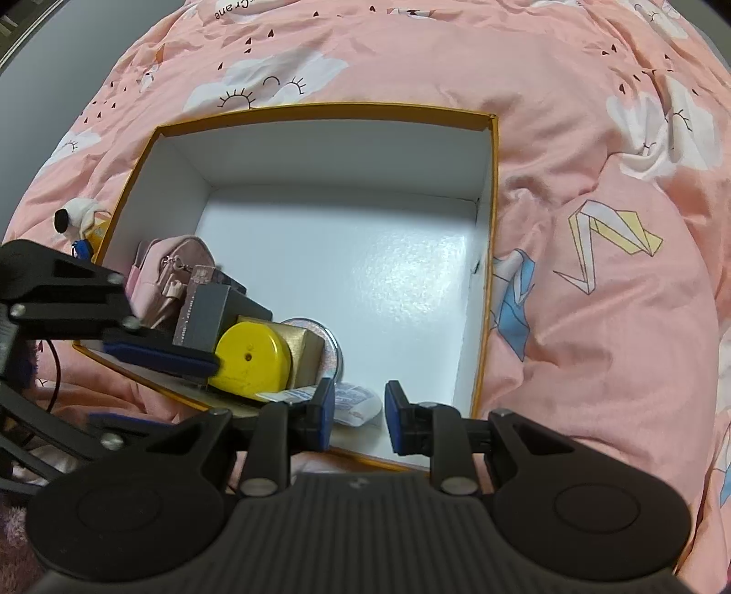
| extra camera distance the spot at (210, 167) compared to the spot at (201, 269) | 5 centimetres |
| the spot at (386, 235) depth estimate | 30 centimetres |
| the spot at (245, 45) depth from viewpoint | 42 centimetres |
